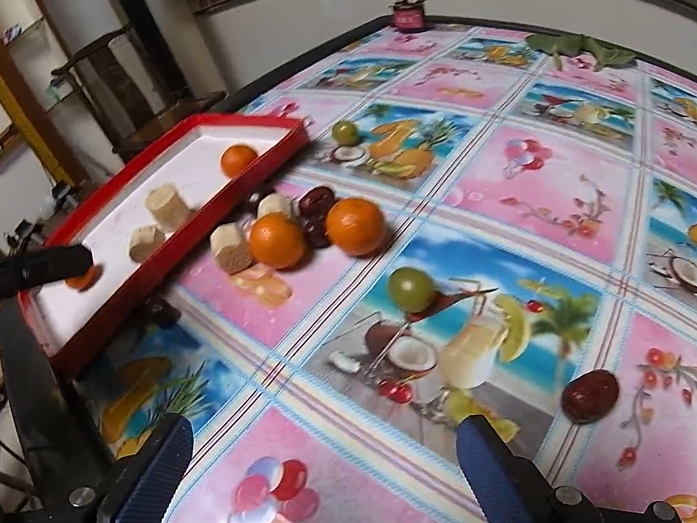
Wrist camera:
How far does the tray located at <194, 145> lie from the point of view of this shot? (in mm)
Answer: 425 mm
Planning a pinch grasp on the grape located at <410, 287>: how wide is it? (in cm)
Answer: 2.5 cm
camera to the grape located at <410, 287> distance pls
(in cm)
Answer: 19.3 cm
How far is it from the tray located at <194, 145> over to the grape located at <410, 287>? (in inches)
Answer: 14.5 in
